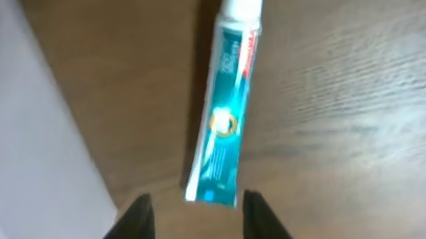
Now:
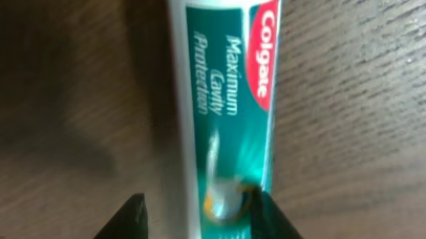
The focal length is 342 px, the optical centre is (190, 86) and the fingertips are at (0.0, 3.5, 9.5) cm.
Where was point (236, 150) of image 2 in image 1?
[231, 95]
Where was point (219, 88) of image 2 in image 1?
[228, 61]
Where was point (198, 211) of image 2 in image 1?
[206, 122]
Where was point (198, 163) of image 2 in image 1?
[213, 97]
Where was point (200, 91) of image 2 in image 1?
[220, 61]
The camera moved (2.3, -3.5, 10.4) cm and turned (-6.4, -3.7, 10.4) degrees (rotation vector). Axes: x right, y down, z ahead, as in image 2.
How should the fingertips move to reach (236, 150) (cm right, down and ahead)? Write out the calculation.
Same point in image 1: (231, 95)
Lens distortion: small
With the camera's turn undone = (231, 95) rotated by (6.4, 3.7, -10.4) degrees = (251, 47)
Disparity in y = 47 − 150 = -103 px
Pixels from centre = 47 − 86 = -39 px
Depth = (focal length × move down − pixels from centre × move ahead) ÷ disparity = (342 × (-3.5) − (-39) × 10.4) ÷ (-103) = (-1197 − (-405.6)) ÷ (-103) = -791.4 ÷ (-103) = 7.7 cm
Right of the camera = (x − centre x) × depth ÷ focal length = (236 − 190) × 7.7 ÷ 342 = 1.0 cm
Down from the camera = (y − centre y) × depth ÷ focal length = (150 − 86) × 7.7 ÷ 342 = 1.4 cm
From the fingertips = (right, down, depth) − fingertips = (1.0, 1.4, 7.7) − (0.0, 3.5, 9.5) = (1.0, -2.1, -1.8) cm
Would the fingertips close on that exact spot? no
